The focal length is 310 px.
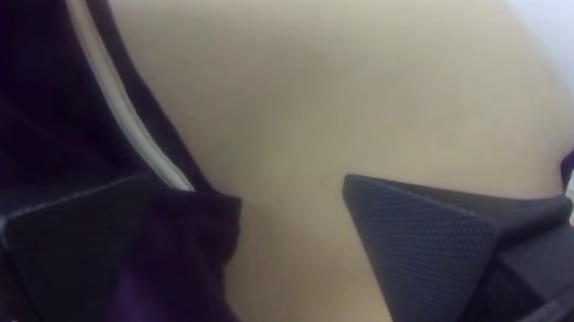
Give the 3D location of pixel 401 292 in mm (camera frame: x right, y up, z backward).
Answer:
(35, -41, -83)

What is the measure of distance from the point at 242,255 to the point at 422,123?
153mm

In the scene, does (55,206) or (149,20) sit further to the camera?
(149,20)

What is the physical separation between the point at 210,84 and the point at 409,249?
0.14 m

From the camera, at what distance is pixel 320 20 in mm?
202

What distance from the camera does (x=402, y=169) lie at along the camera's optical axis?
0.651 feet

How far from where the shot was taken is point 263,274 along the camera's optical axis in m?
0.16

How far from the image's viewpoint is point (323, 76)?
0.637 feet

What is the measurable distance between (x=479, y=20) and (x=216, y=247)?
340 millimetres

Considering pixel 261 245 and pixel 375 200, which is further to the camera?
pixel 261 245

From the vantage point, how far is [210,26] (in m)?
0.18

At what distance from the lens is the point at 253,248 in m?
0.16

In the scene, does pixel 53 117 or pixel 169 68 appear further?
pixel 169 68

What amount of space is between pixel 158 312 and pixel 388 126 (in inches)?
6.91

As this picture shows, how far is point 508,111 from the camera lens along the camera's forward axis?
250mm

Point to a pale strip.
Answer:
(114, 98)

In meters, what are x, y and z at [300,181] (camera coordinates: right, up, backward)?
(0.008, -0.012, -0.177)

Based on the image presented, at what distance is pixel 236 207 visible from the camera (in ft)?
0.54
